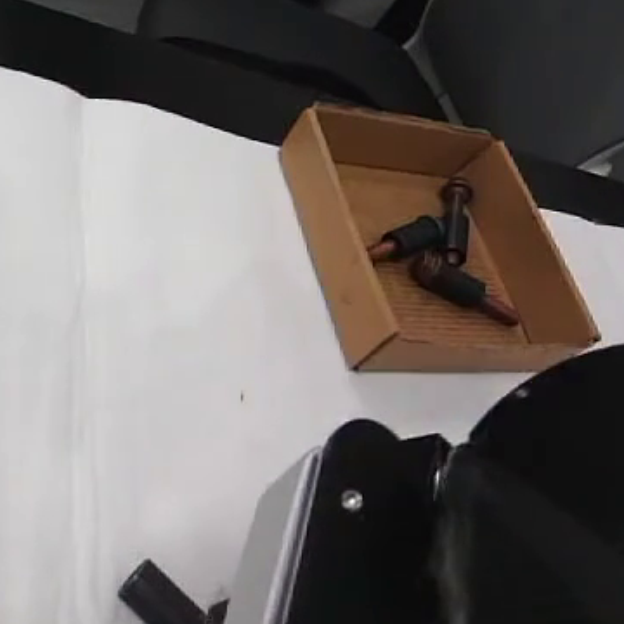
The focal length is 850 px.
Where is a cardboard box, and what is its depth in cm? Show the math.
Position in the image: (363, 170)
Opposite edges: (394, 115), (479, 370)
Apparent size = sqrt((479 - 394)^2 + (370 - 115)^2) = 269 px
Real size: about 16.3 cm
Depth = focal length * real size / apparent size = 850 * 16.3 / 269 = 51.5 cm
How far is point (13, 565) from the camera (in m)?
0.319
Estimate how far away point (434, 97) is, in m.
1.235
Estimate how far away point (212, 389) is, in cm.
40.1
